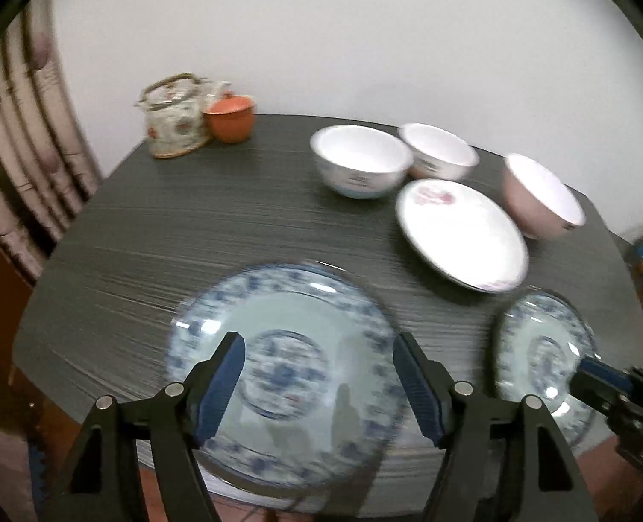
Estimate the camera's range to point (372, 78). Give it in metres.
0.406
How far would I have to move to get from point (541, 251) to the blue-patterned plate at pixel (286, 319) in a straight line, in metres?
0.378
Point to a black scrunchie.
not in frame
